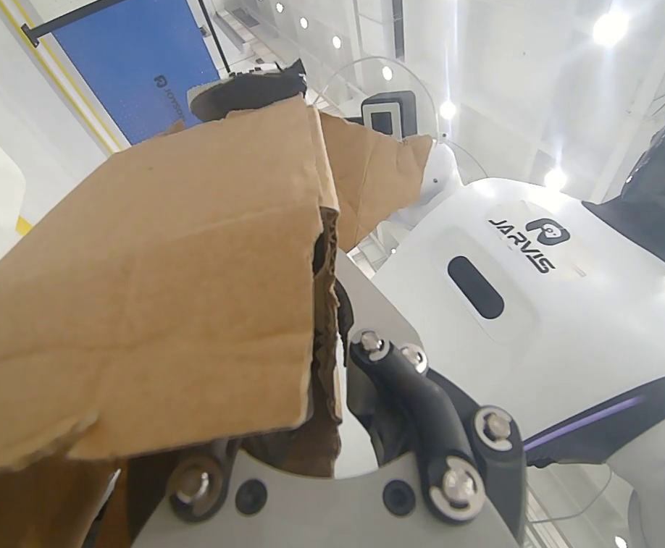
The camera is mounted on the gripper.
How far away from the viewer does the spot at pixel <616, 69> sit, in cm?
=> 322.6cm
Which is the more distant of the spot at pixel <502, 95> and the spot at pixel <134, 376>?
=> the spot at pixel <502, 95>
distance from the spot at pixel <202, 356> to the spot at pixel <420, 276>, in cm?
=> 31.4cm
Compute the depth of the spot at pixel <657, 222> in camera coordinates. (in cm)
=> 34.2cm
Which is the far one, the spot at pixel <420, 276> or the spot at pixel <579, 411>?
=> the spot at pixel <420, 276>
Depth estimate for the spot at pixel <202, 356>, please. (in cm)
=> 6.6cm
